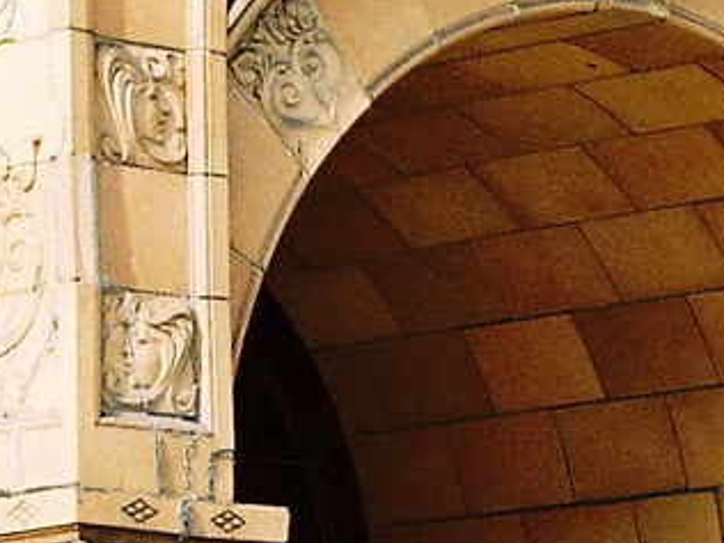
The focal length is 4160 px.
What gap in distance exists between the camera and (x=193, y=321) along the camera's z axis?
400 inches

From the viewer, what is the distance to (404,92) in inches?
476

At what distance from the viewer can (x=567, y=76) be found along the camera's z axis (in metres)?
11.9

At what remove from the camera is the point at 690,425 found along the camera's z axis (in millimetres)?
12800

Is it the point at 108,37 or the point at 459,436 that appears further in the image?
the point at 459,436

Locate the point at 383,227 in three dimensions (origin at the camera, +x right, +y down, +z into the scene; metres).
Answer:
(0.07, -0.13, 12.89)

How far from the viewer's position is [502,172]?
1250cm

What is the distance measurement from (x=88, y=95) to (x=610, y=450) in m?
3.46

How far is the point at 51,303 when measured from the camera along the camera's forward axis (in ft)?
32.6

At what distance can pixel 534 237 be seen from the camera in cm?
1267

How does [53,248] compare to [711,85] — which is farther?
[711,85]

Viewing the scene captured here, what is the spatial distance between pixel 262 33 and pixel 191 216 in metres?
0.60

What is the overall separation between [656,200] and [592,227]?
0.28 metres

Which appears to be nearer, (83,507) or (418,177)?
(83,507)

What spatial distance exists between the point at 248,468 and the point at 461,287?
98 centimetres

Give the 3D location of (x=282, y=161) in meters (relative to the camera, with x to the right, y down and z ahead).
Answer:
(-0.20, -0.28, 10.51)

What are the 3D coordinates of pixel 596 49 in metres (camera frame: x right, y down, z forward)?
(0.66, -0.62, 11.67)

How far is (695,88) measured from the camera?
38.8ft

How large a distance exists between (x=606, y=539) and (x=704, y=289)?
981 mm

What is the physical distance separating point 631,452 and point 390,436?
2.91ft

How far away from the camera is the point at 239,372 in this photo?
43.9 feet
